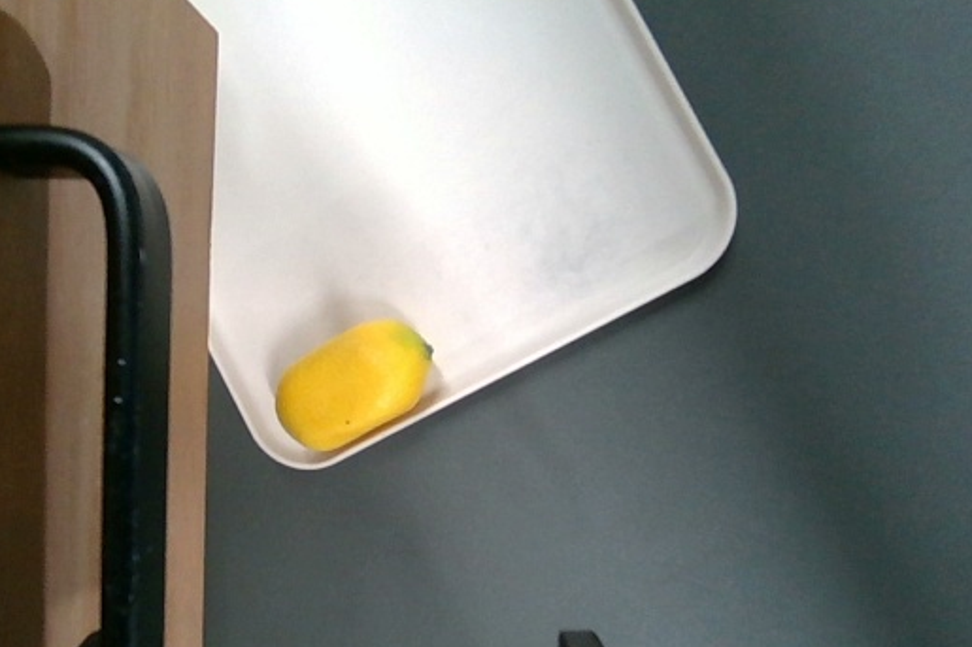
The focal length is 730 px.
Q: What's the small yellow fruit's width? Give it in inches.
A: around 1.9 in
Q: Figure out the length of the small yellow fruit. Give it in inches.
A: around 3.2 in
